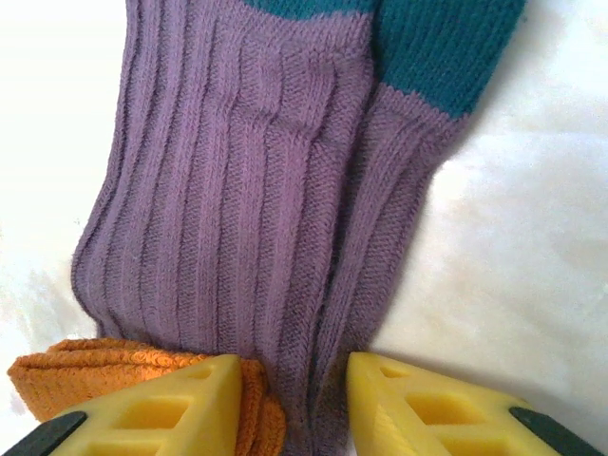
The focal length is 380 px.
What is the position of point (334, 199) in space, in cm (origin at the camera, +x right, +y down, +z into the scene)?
(0.7, -0.7, 8.3)

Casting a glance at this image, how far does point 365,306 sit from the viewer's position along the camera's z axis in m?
0.086

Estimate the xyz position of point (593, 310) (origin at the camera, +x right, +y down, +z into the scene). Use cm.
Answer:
(5.3, 1.4, 6.8)

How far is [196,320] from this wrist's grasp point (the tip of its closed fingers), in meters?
0.034

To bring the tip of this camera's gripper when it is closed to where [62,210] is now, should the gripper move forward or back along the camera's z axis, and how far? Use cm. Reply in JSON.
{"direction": "forward", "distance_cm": 5.4}

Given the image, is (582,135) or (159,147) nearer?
(582,135)

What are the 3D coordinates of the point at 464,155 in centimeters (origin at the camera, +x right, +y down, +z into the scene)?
(3.3, -1.6, 7.6)

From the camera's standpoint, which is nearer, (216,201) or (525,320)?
(525,320)

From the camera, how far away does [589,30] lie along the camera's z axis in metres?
0.065

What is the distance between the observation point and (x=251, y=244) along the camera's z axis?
0.307 ft

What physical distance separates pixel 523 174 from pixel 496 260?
1.8 centimetres

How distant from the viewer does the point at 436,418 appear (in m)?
0.071

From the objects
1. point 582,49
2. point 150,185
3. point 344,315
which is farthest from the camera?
point 150,185

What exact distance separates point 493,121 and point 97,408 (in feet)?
0.299

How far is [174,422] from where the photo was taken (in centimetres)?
7.2

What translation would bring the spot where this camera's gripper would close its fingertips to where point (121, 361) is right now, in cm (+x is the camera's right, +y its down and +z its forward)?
(-5.0, 0.0, 0.6)

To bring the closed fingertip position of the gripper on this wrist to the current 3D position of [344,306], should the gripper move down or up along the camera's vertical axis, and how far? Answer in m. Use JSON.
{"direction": "up", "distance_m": 0.018}

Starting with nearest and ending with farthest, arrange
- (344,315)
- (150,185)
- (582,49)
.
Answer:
(582,49), (344,315), (150,185)

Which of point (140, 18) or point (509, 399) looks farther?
point (140, 18)

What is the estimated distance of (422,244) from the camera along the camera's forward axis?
8.2cm

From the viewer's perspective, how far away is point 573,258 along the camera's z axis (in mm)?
69

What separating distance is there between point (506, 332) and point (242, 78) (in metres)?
0.082

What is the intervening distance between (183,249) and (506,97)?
0.084 metres

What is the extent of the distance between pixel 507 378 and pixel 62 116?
0.168 m

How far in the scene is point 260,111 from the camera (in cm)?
8.9

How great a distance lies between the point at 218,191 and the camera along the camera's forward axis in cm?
9.6

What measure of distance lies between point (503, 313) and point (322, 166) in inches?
1.90
